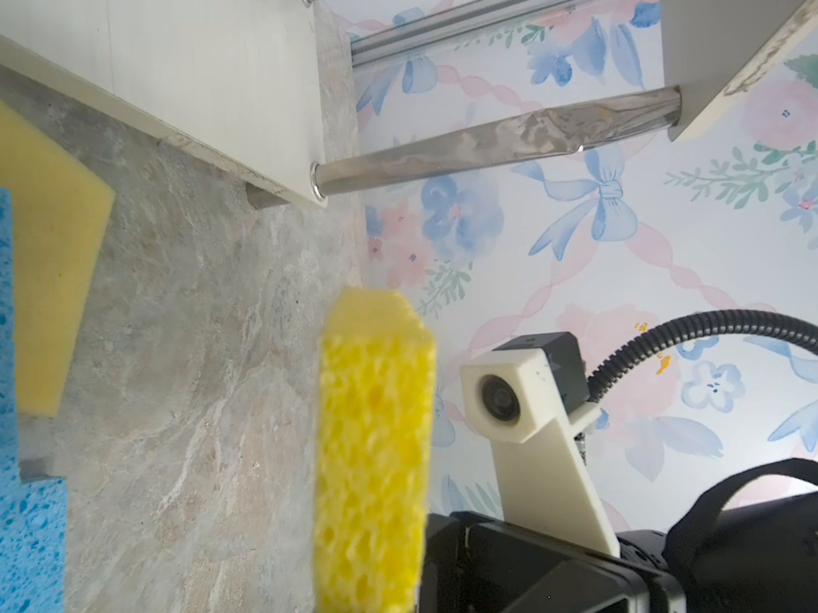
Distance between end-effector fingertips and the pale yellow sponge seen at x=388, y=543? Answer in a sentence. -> The pale yellow sponge seen at x=388, y=543 lies roughly 1.3 in from the fingertips.
